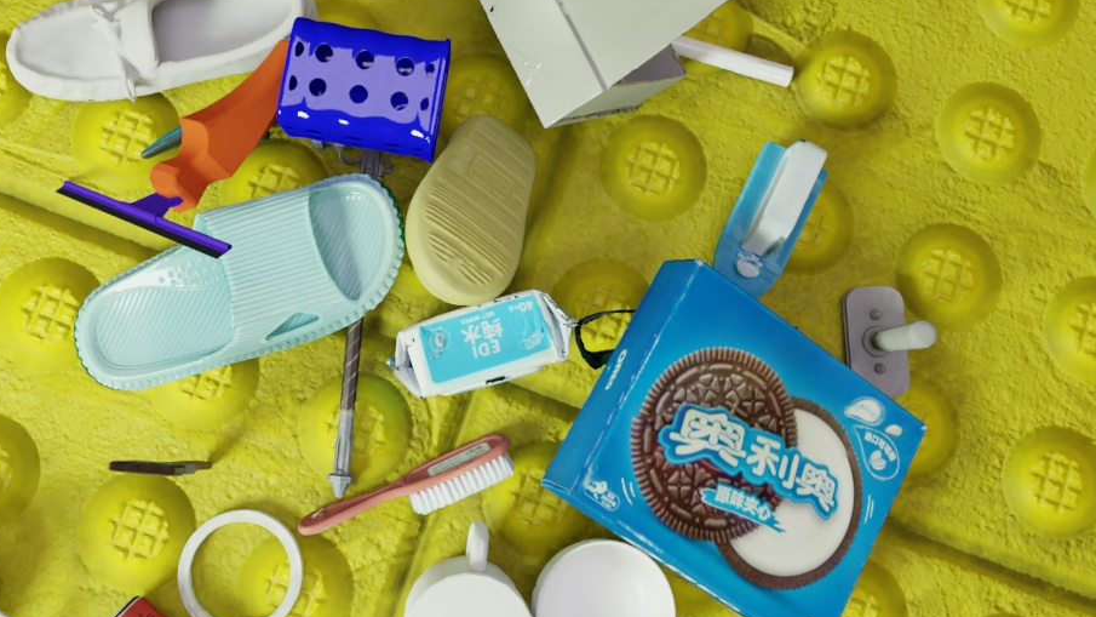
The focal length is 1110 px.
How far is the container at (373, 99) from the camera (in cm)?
82.3
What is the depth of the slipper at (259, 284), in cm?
82.6
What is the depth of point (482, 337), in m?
0.806
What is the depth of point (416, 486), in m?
0.829
